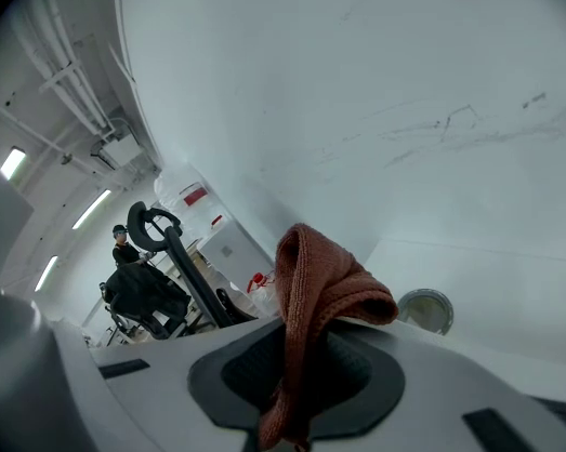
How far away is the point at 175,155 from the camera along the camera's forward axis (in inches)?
47.14

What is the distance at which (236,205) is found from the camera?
0.833 m

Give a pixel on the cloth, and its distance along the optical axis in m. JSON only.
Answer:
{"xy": [320, 284], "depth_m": 0.083}

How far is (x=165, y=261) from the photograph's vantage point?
8.679 ft

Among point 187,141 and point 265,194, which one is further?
point 187,141

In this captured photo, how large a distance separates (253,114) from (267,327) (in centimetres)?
34.4

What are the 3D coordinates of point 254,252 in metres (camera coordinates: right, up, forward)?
(-0.199, -0.184, 1.133)

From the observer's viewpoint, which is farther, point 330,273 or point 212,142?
point 212,142

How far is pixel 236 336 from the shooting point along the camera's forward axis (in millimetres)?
71

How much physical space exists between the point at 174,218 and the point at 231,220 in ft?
1.661

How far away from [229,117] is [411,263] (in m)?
0.468

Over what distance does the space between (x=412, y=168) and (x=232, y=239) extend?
1041mm

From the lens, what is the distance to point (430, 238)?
7.11 inches

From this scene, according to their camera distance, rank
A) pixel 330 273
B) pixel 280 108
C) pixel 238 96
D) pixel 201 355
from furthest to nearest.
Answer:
1. pixel 238 96
2. pixel 280 108
3. pixel 330 273
4. pixel 201 355

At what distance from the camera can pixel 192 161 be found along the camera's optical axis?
91.6 cm

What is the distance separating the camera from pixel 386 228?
0.236 m

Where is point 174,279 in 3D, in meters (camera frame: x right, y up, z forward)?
(-1.617, -0.761, 2.145)

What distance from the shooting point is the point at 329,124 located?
19.6cm
